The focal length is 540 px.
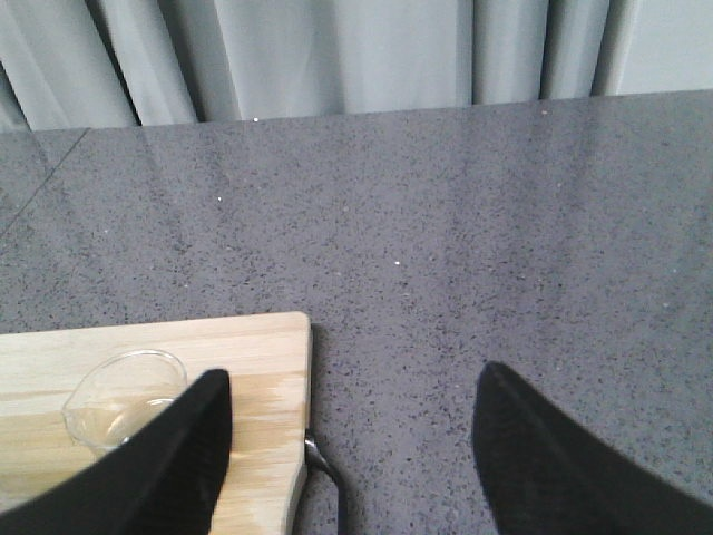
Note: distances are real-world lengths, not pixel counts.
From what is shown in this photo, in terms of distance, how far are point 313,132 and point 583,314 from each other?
13.01 inches

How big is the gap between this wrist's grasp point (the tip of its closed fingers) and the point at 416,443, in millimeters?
184

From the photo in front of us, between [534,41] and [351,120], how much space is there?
197 millimetres

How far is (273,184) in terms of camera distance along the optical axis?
19.36 inches

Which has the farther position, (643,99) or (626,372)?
(643,99)

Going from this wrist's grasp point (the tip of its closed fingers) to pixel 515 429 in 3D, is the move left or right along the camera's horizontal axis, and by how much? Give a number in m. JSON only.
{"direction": "right", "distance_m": 0.026}

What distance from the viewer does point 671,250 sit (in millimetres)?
387

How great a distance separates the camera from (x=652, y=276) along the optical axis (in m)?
0.368

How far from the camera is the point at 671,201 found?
0.430 meters

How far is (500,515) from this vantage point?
10.3 cm

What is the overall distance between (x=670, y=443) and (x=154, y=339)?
290 mm

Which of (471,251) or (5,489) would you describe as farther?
(471,251)

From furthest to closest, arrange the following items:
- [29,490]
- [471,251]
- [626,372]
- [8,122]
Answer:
[8,122] → [471,251] → [626,372] → [29,490]

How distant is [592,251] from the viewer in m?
0.392

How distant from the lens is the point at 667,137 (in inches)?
19.73

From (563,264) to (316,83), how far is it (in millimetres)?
330

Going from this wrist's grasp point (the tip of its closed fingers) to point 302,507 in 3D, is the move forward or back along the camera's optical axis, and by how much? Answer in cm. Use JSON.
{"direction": "forward", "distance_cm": 14.7}

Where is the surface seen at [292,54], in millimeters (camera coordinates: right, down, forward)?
(-69, -204, 554)

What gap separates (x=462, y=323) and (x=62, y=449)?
0.767 ft

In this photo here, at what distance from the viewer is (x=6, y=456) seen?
280 millimetres

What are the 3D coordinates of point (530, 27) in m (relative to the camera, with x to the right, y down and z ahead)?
(0.166, -0.223, 0.536)

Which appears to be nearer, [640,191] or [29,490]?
[29,490]

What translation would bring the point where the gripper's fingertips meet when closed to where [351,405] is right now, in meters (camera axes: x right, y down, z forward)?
(-0.006, 0.052, 0.190)

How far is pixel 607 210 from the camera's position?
0.427 meters

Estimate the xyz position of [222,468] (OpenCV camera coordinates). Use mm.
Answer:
(-27, 42, 107)

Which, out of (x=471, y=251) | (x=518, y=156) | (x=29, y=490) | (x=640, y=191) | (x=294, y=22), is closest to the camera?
(x=29, y=490)

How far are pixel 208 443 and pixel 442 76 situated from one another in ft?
1.720
